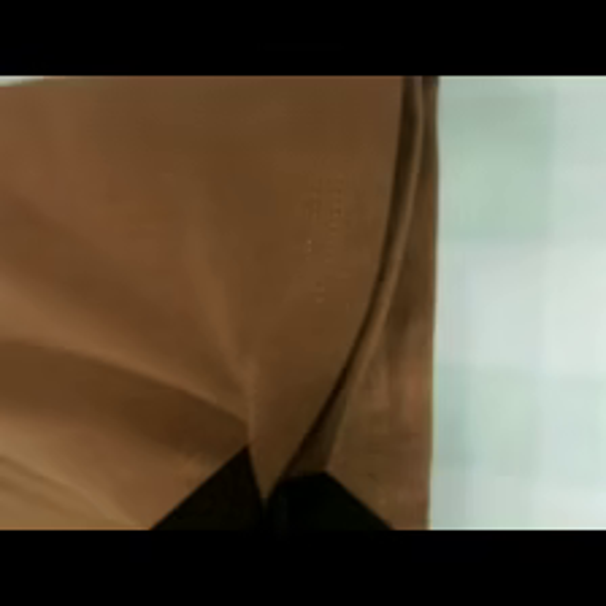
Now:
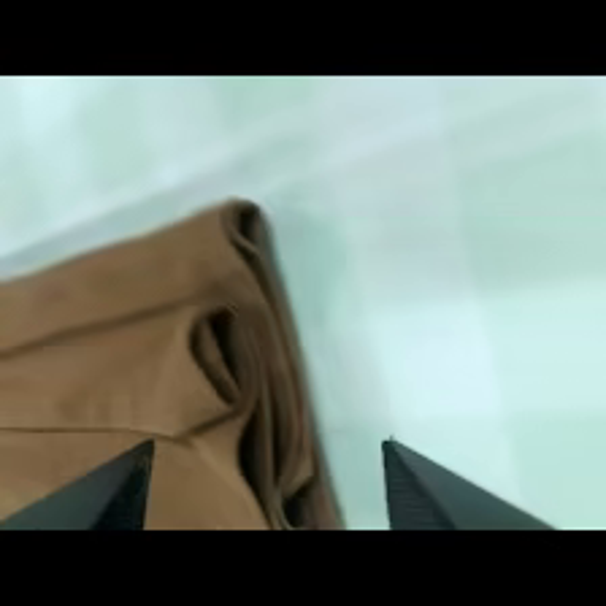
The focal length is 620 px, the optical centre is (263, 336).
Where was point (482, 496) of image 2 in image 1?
on the gripper
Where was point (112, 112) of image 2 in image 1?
out of view
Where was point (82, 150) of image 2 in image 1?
out of view
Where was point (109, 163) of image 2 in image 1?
out of view
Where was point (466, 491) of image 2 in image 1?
on the gripper
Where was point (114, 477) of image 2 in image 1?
on the gripper
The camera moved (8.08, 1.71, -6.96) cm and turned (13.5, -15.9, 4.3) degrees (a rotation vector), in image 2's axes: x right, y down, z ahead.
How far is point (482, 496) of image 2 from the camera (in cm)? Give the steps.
Same point in image 1: it moves with the camera, so can't triangulate
Depth by eye: about 15.0 cm
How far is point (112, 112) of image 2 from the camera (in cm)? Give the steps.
Same point in image 1: out of view, so can't triangulate
Depth by eye: about 26.1 cm
